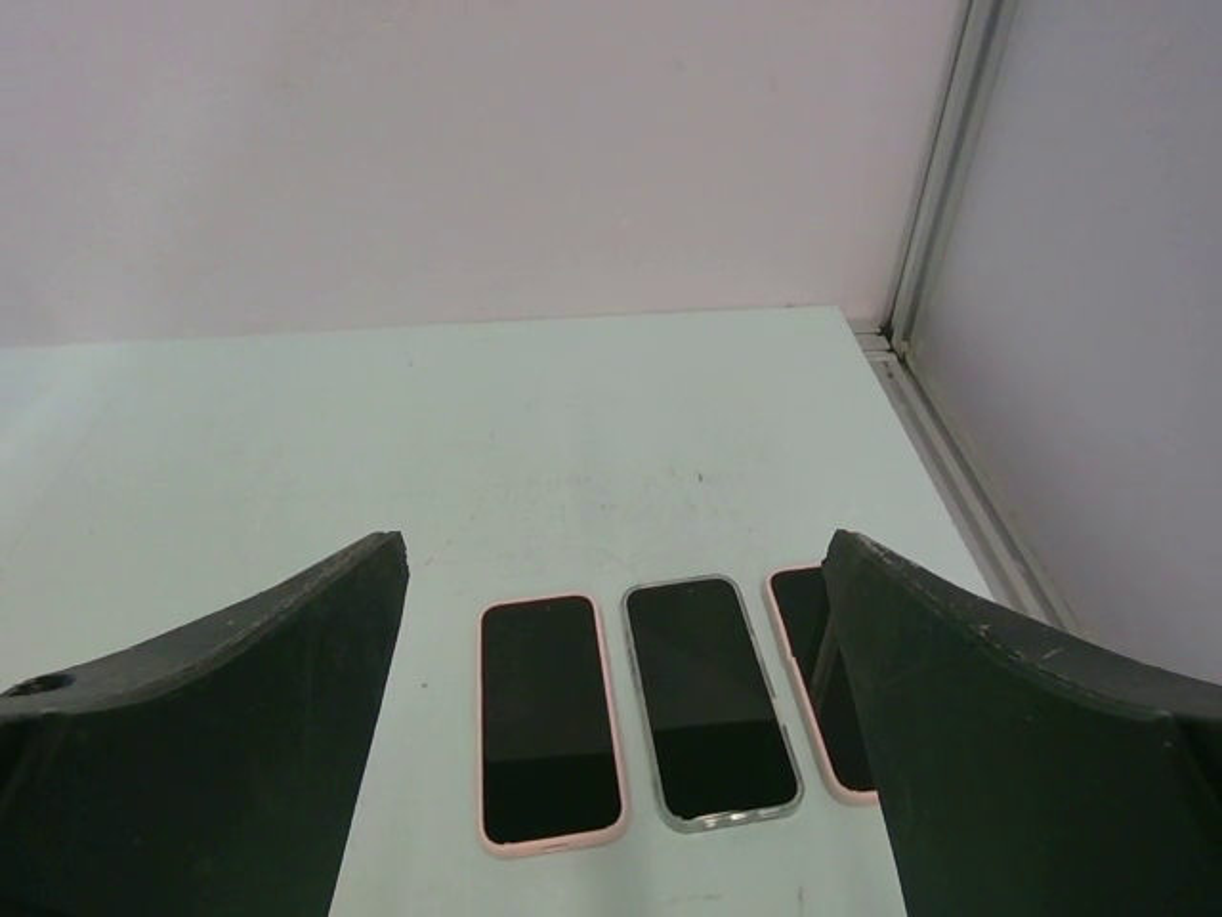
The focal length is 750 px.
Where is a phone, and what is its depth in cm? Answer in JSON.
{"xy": [554, 793], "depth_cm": 38.0}
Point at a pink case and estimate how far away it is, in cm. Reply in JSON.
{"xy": [604, 835], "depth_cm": 36.6}
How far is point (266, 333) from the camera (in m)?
0.710
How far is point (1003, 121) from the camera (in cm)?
55.6
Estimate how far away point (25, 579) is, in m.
0.492
